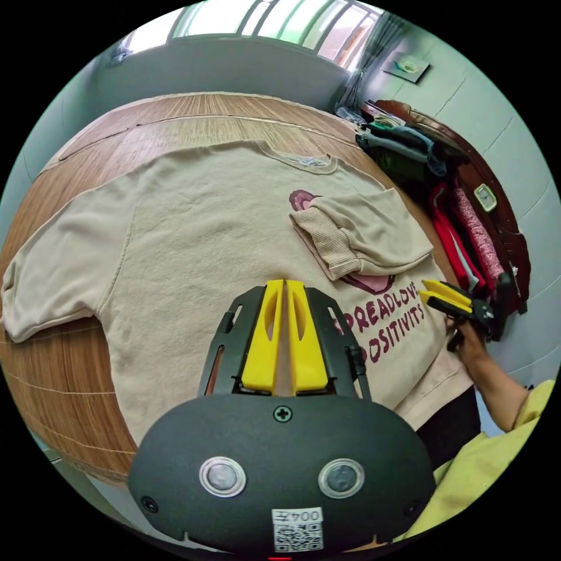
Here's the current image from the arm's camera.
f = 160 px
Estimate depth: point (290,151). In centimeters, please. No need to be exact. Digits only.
36
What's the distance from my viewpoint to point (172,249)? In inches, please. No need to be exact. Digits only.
7
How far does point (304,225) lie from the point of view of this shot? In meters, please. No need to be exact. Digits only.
0.23
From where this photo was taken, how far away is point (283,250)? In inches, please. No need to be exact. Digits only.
9
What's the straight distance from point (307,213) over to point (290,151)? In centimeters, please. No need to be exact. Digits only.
27
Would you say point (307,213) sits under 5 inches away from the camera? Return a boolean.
False
